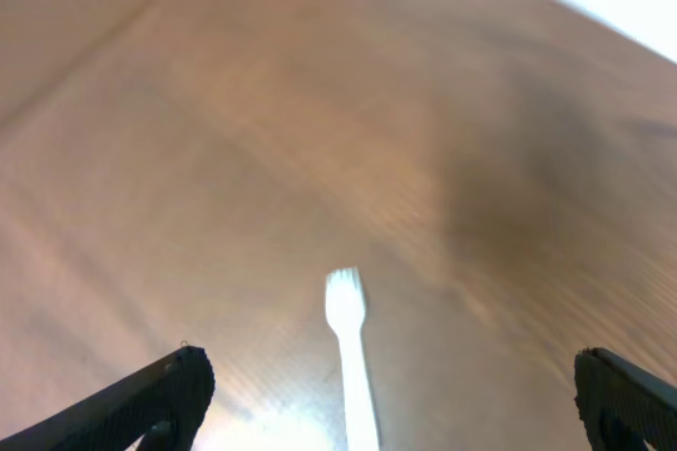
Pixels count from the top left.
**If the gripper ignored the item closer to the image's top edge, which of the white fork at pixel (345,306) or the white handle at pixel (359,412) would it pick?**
The white handle

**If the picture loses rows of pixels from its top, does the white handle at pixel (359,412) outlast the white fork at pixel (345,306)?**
Yes

